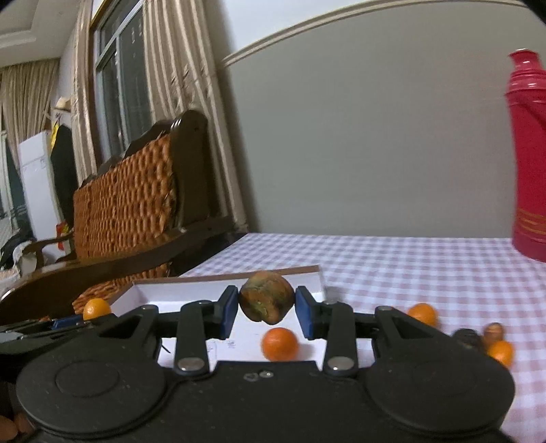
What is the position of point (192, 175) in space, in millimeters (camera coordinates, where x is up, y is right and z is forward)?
(155, -208, 684)

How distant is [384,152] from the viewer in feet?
1.629

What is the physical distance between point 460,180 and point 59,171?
2.509 metres

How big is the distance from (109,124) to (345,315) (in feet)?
7.170

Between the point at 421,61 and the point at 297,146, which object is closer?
the point at 421,61

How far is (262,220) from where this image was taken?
767 millimetres

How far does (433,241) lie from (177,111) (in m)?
0.806

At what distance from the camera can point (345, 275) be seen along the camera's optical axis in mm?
401

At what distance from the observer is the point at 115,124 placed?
161.1cm

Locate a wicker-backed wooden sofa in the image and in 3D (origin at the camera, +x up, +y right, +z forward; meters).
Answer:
(129, 201), at (0.105, -0.496, 0.824)

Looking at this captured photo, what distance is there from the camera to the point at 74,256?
4.993 feet

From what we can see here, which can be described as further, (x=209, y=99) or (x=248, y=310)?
(x=209, y=99)

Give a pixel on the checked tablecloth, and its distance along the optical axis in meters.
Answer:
[409,266], 0.375 meters

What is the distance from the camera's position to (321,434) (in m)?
0.035

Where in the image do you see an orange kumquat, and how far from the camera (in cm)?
(280,343), 22.5 cm

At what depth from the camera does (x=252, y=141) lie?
2.299ft

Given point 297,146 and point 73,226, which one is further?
point 73,226

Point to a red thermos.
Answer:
(528,157)

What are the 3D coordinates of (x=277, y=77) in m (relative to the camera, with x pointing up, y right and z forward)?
(0.405, 0.029, 0.587)

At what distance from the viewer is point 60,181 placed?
5.248 feet

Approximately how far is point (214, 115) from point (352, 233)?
50.7 cm

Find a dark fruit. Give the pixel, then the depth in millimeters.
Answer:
[469,337], 162 millimeters
